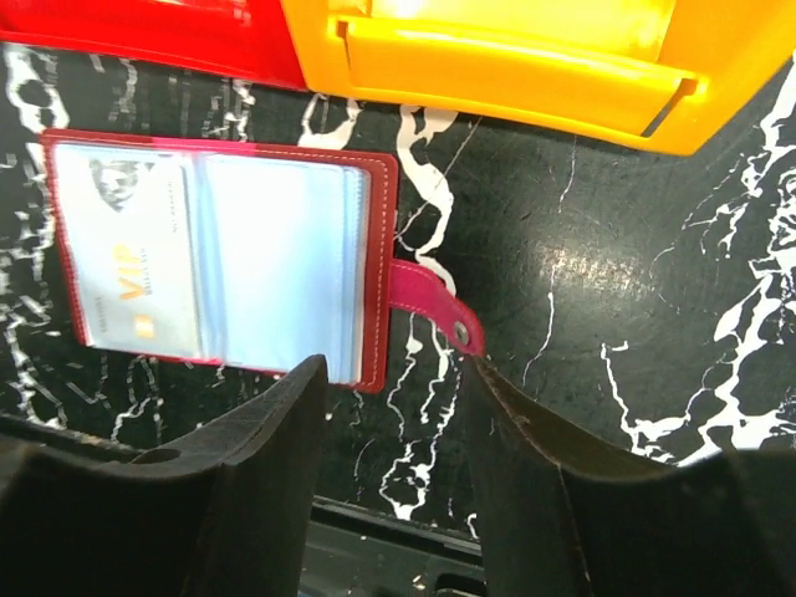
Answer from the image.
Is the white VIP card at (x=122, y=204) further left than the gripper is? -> yep
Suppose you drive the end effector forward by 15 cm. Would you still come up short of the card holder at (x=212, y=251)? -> nope
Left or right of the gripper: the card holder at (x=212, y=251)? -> To center on the card holder at (x=212, y=251), the arm must translate left.
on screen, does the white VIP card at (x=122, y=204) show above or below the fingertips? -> The white VIP card at (x=122, y=204) appears above the fingertips in the camera image.
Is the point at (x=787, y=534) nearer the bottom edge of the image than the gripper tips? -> Yep.
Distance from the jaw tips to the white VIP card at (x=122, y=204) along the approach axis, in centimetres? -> Projected onto the approach axis, the distance from the fingertips to the white VIP card at (x=122, y=204) comes to 8.3 cm.
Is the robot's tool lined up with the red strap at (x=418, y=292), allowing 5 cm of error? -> yep
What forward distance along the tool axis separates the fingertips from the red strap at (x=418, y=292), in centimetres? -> The forward offset of the red strap at (x=418, y=292) from the gripper's fingertips along the gripper's axis is 5.3 cm.
